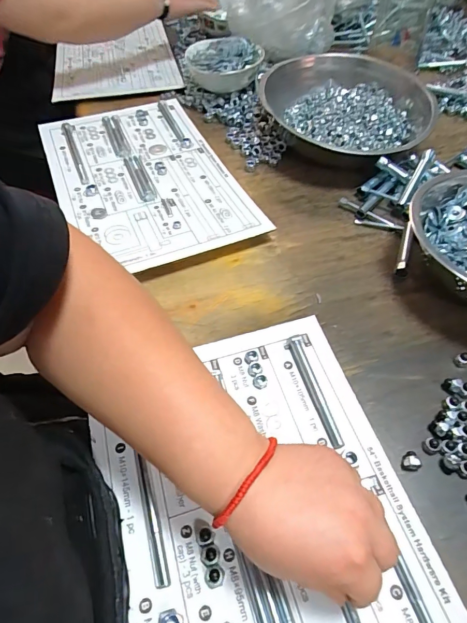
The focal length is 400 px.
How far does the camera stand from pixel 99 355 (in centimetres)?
25.0

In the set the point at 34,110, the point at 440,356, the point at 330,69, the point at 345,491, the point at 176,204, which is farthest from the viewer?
the point at 34,110

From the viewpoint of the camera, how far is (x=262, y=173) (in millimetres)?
592

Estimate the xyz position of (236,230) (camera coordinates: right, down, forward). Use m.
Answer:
(0.004, -0.101, 0.496)

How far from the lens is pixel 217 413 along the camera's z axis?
9.97 inches

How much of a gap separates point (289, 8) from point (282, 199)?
1.329ft

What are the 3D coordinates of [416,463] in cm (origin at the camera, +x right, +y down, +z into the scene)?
(15.1, 12.6, 32.9)

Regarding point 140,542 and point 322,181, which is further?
point 322,181

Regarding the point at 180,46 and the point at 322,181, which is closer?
the point at 322,181

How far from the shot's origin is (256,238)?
50.0 cm

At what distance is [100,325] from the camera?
0.846 ft

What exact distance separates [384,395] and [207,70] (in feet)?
1.882

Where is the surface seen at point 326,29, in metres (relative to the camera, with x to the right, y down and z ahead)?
(0.179, -0.538, 0.759)

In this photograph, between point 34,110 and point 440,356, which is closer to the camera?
point 440,356

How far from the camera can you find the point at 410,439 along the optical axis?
353 millimetres

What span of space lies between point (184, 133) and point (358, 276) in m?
0.380

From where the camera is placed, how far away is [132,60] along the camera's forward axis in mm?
816

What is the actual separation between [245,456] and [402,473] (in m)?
0.167

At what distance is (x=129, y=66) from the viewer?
0.809 m

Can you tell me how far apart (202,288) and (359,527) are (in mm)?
293

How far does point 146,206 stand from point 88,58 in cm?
51.5

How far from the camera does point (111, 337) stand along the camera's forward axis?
0.256m

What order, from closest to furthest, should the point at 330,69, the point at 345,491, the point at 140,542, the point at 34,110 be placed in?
the point at 345,491
the point at 140,542
the point at 330,69
the point at 34,110
